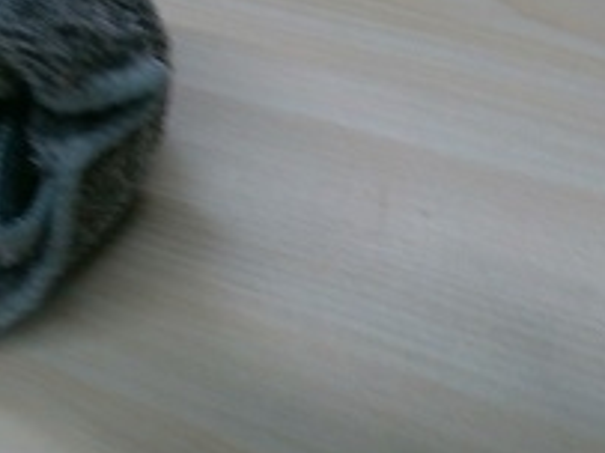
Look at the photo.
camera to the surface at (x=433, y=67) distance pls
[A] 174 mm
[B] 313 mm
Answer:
[A] 174 mm
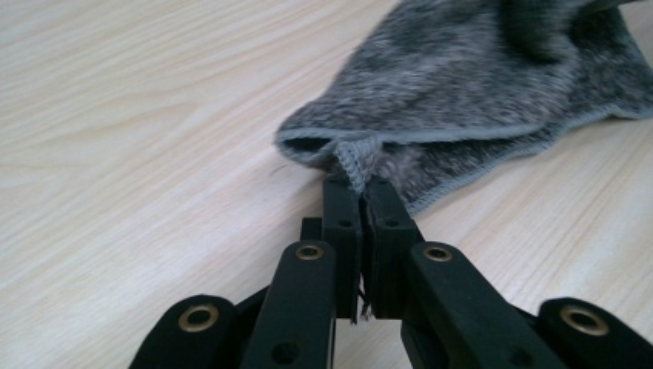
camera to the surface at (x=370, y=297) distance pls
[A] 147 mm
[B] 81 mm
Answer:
[B] 81 mm
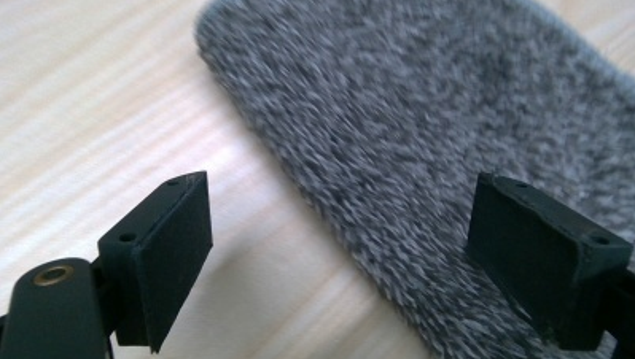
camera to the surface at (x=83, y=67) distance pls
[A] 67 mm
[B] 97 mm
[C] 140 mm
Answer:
[C] 140 mm
